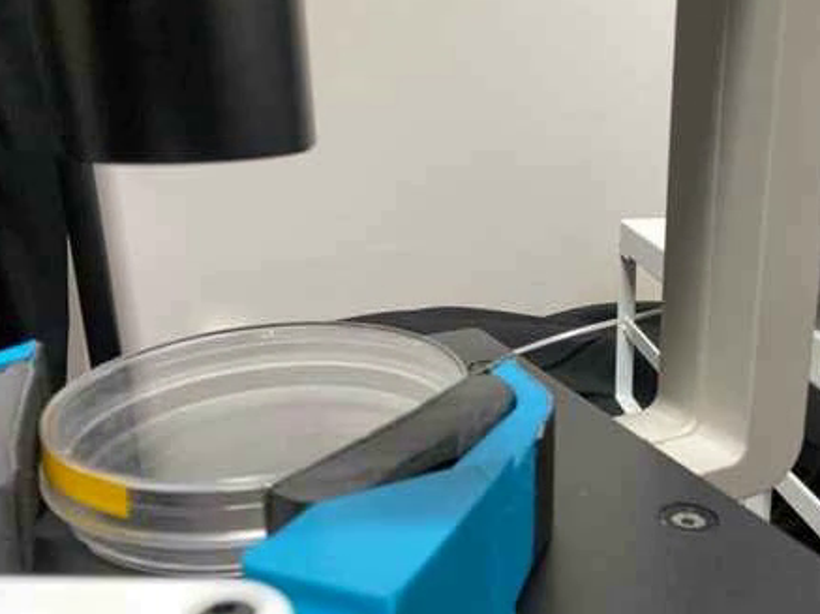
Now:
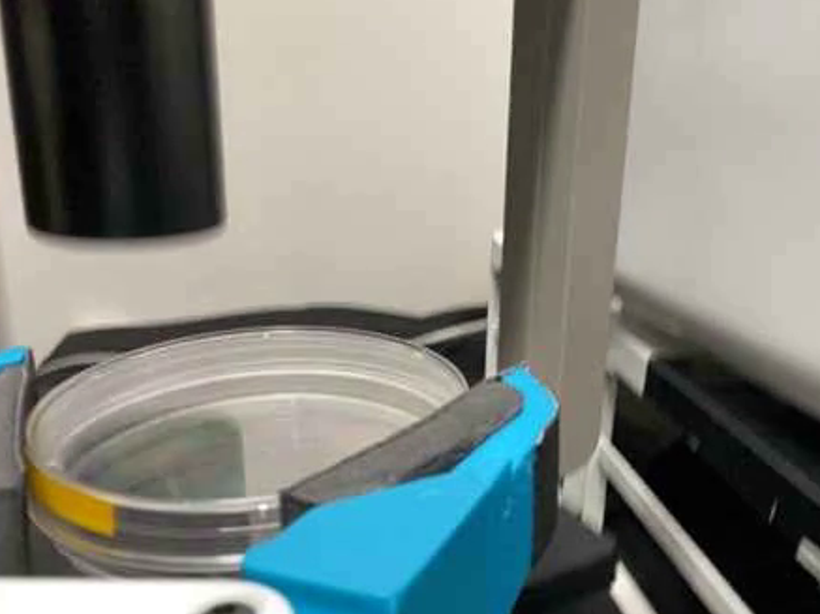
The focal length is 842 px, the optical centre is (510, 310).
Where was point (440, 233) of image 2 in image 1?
[562, 227]
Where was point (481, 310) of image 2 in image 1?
[612, 309]
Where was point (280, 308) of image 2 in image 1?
[399, 311]
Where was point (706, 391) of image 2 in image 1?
out of view
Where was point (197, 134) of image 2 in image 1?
[269, 21]
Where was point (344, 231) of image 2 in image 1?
[462, 229]
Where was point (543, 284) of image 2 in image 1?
[727, 243]
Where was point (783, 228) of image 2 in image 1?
out of view
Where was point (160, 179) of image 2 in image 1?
[219, 83]
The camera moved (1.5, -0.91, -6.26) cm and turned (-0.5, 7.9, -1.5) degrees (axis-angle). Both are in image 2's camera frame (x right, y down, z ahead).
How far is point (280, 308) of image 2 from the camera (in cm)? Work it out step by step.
Match in image 1: (399, 311)
Lens distortion: small
Without the rotation = (399, 311) rotated by (0.5, -7.9, 1.5) degrees = (278, 299)
Parallax in y = 299 - 308 = -9 px, too small to triangulate
Depth by eye: about 96.4 cm
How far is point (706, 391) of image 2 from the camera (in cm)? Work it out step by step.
Match in image 1: out of view, so can't triangulate
Depth by eye: about 39.6 cm
